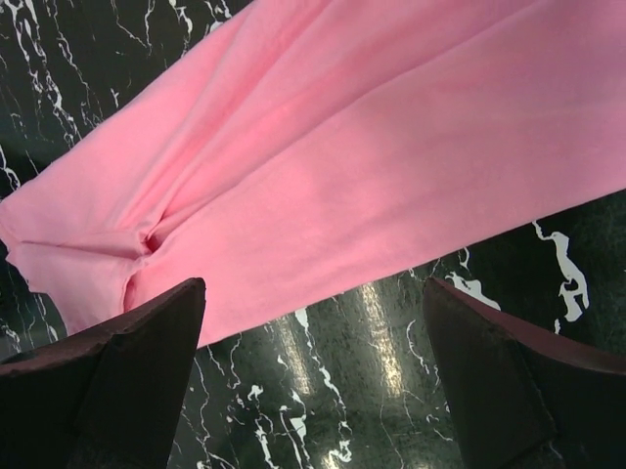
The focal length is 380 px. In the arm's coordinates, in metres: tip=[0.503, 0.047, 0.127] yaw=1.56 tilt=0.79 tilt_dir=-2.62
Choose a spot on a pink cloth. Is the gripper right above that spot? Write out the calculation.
Pink cloth: at (329, 146)
Going straight down, the gripper lands at: (390, 236)
Gap right in the picture ≈ -0.040 m
Gap up in the picture ≈ 0.057 m
Picture right, in the arm's axes = (cos(yaw), sin(yaw)) = (cos(1.56), sin(1.56)) = (0.011, 1.000)
Picture up, in the arm's axes = (-sin(yaw), cos(yaw)) = (-1.000, 0.011)
Move = gap right * picture right + gap up * picture up = -0.040 * (0.011, 1.000) + 0.057 * (-1.000, 0.011) = (-0.057, -0.039) m
Goal = tip + move = (0.503, 0.047) + (-0.057, -0.039) = (0.446, 0.008) m
Length of the move = sqrt((-0.057)^2 + (-0.039)^2) = 0.069 m
Lined up (within 0.02 m)? 0.069 >= 0.02, so no
